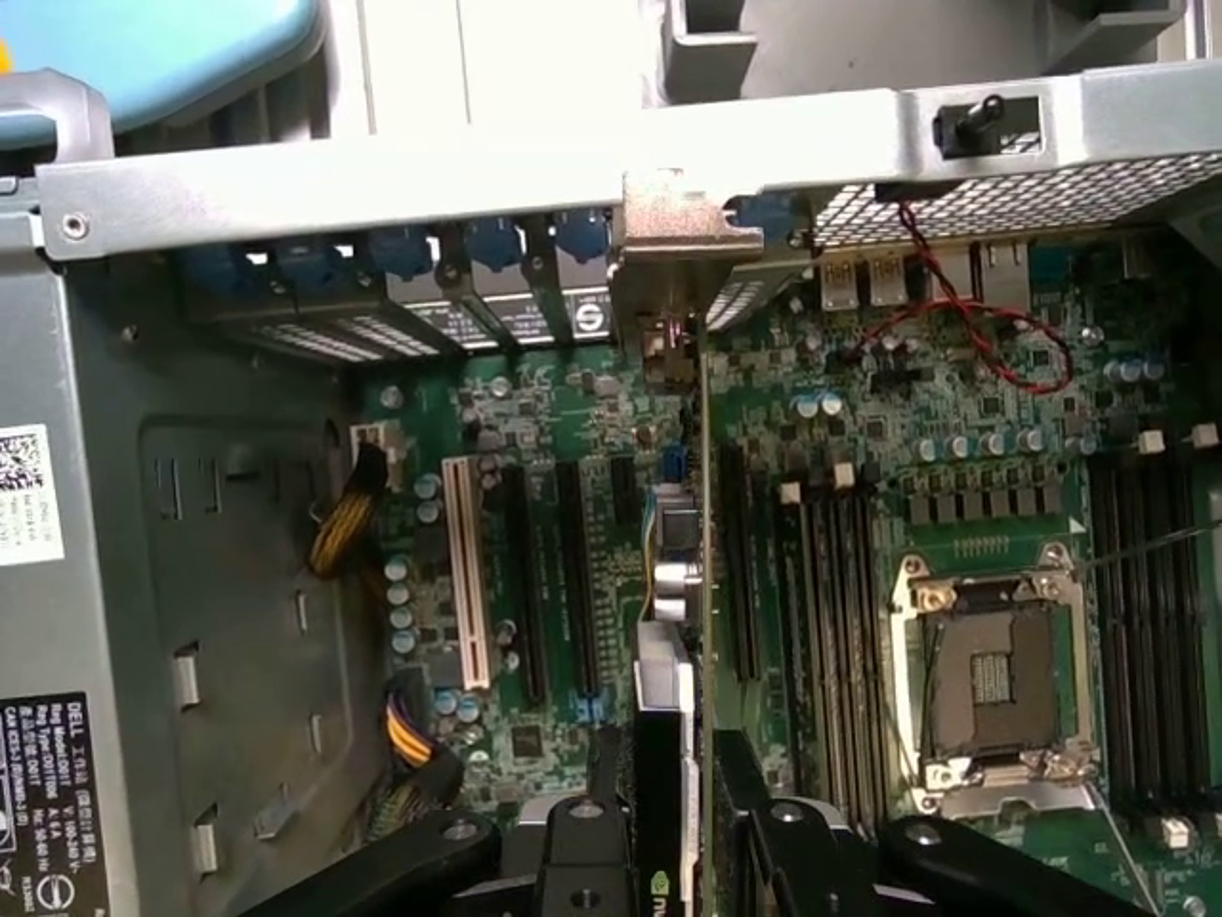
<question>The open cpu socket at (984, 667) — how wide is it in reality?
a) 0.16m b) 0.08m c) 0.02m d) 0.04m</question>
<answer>b</answer>
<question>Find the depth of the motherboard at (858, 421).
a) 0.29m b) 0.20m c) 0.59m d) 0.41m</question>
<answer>a</answer>
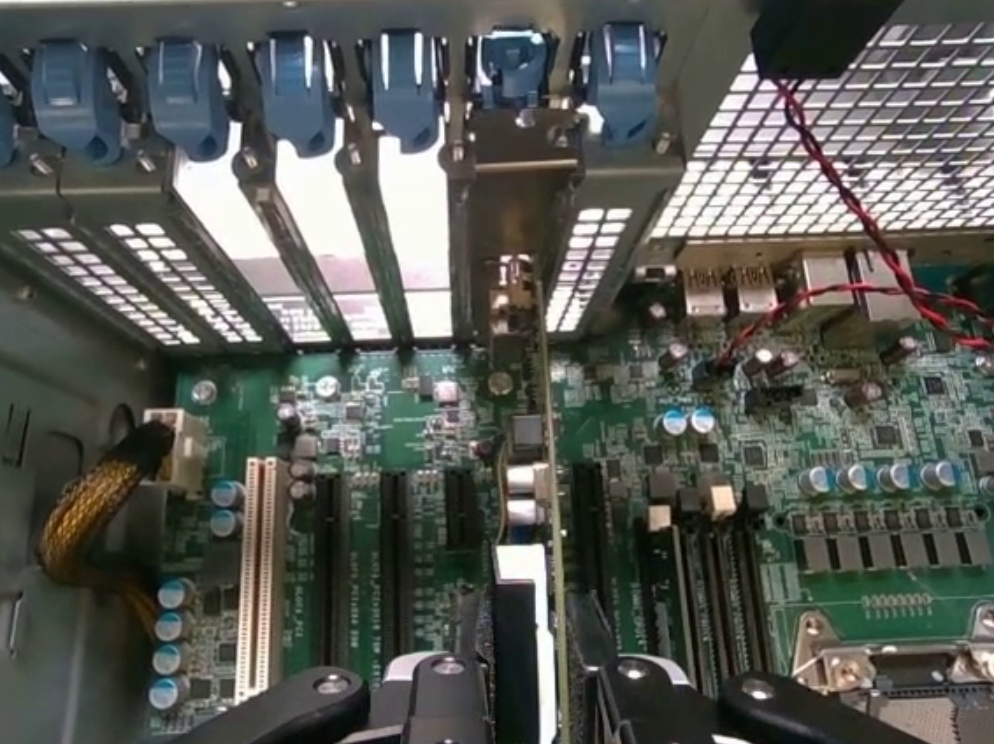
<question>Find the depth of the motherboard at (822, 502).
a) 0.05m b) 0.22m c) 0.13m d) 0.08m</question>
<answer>b</answer>
